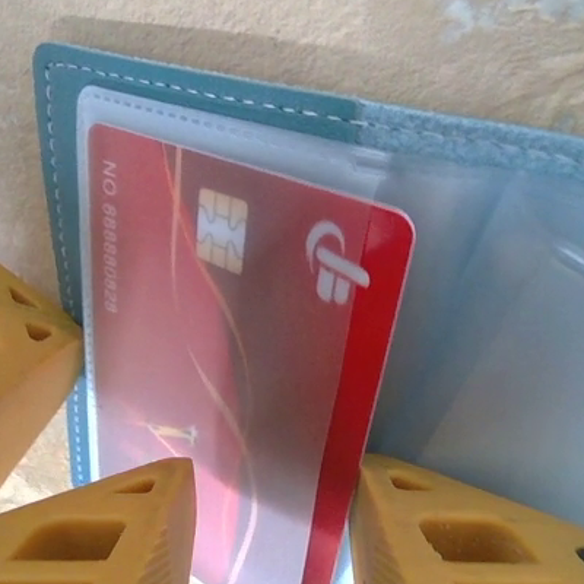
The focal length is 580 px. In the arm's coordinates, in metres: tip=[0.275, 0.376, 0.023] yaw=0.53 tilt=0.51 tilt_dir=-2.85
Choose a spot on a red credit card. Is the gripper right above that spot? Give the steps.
Red credit card: pixel (247, 297)
Spot straight below the gripper: (275, 482)
Gap right in the picture: about -0.003 m
Gap up in the picture: about 0.032 m
Picture right, in the arm's axes = (cos(yaw), sin(yaw)) = (cos(0.53), sin(0.53)) = (0.863, 0.506)
Picture up, in the arm's axes = (-sin(yaw), cos(yaw)) = (-0.506, 0.863)
Move = gap right * picture right + gap up * picture up = -0.003 * (0.863, 0.506) + 0.032 * (-0.506, 0.863) = (-0.019, 0.026) m
Target = tip + move = (0.275, 0.376) + (-0.019, 0.026) = (0.256, 0.402) m
Distance to move = sqrt((-0.019)^2 + 0.026^2) = 0.032 m
Lined up (within 0.02 m)? 0.032 >= 0.02, so no
